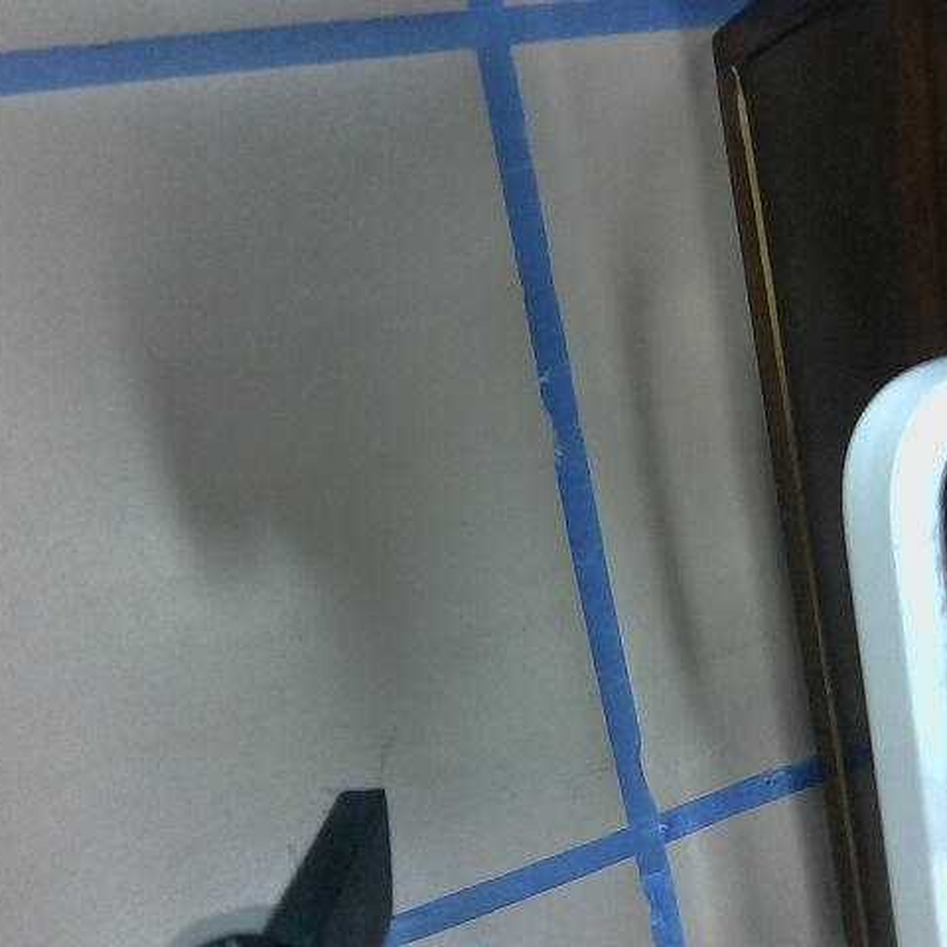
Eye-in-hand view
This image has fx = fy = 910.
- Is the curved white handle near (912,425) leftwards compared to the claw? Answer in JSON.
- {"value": false}
